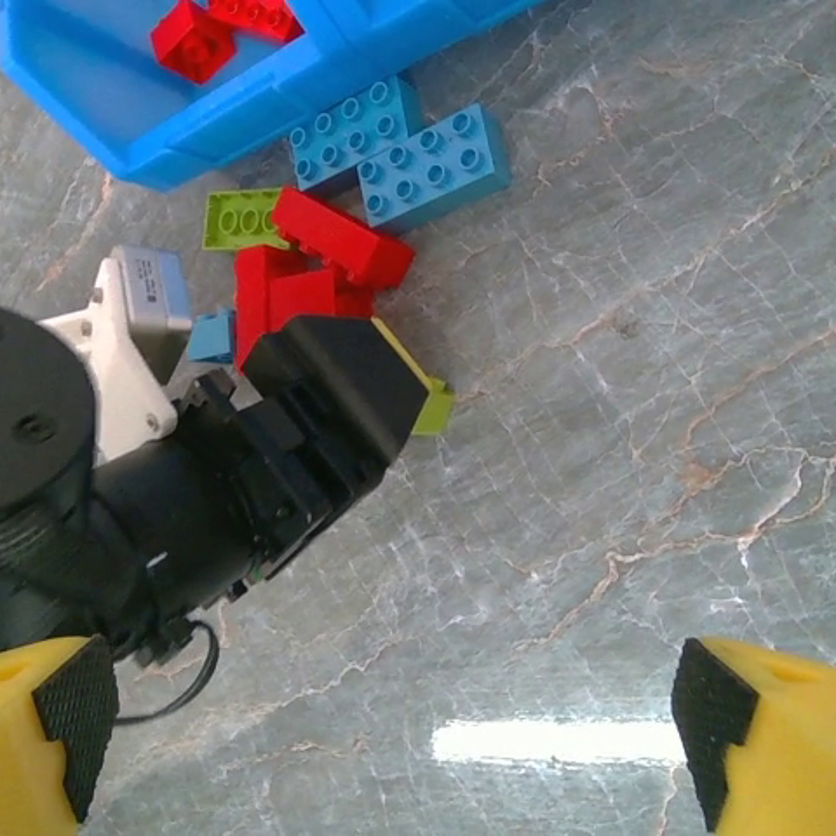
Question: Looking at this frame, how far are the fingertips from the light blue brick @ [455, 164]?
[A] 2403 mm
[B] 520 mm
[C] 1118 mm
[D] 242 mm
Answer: D

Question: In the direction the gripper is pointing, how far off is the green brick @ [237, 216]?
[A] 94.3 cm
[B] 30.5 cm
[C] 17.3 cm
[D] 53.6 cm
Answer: B

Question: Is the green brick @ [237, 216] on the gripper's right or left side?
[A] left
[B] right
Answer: A

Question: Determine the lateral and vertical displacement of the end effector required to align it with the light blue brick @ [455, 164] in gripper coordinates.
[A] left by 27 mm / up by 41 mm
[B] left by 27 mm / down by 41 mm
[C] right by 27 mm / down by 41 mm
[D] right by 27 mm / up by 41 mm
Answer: D

